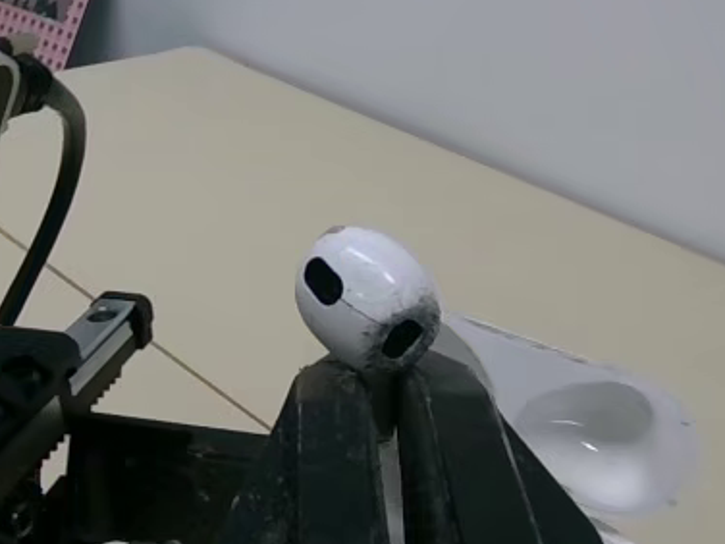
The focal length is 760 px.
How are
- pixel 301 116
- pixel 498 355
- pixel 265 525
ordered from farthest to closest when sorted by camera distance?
pixel 301 116 → pixel 498 355 → pixel 265 525

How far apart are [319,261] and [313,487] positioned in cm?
3.0

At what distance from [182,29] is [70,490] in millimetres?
808

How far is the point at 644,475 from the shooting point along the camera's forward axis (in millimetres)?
106

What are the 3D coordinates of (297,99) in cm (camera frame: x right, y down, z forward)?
(-6.6, -17.2, 75.5)

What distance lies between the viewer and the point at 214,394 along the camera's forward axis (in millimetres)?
366

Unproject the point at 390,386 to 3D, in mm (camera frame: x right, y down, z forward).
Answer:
(3, 14, 90)

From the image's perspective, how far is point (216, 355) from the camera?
1.284 feet

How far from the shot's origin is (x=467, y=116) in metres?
0.682

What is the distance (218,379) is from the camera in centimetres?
37.6

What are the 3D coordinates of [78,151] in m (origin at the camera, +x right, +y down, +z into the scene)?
(-0.068, -0.029, 0.176)

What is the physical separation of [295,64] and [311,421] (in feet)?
2.444

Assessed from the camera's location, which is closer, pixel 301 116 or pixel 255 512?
pixel 255 512

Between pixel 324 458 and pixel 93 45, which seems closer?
pixel 324 458

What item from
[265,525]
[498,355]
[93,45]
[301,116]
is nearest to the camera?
[265,525]

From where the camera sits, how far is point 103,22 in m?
0.939

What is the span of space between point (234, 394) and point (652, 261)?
347 millimetres

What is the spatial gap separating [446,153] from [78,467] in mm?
588

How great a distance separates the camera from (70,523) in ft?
0.435

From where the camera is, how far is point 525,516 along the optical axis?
0.065m

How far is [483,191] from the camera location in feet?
2.055

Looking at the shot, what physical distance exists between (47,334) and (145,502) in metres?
0.035

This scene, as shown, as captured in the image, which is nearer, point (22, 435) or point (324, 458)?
point (324, 458)
